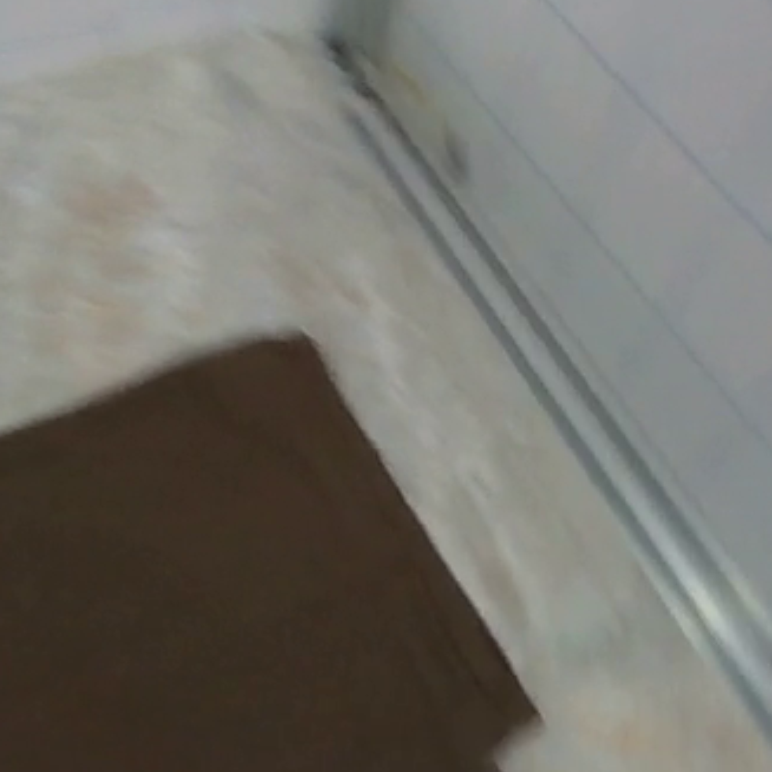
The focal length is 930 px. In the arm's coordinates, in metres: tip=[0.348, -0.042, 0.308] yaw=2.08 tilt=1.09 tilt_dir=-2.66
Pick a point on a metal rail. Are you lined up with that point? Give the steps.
Metal rail: at (551, 369)
Spot straight below the gripper: below the picture
Offset right in the picture ≈ 0.138 m
Offset up in the picture ≈ 0.248 m
Picture right, in the arm's axes = (cos(yaw), sin(yaw)) = (cos(2.08), sin(2.08)) = (-0.487, 0.873)
Picture up, in the arm's axes = (-sin(yaw), cos(yaw)) = (-0.873, -0.487)
Move = offset right · picture right + offset up · picture up = 0.138 · (-0.487, 0.873) + 0.248 · (-0.873, -0.487) = (-0.284, 0.000) m
Goal = tip + move = (0.348, -0.042) + (-0.284, 0.000) = (0.064, -0.042) m
Distance to move = √((-0.284)² + 0.000²) = 0.284 m
Lined up (within 0.02 m)? 0.284 ≥ 0.02, so no
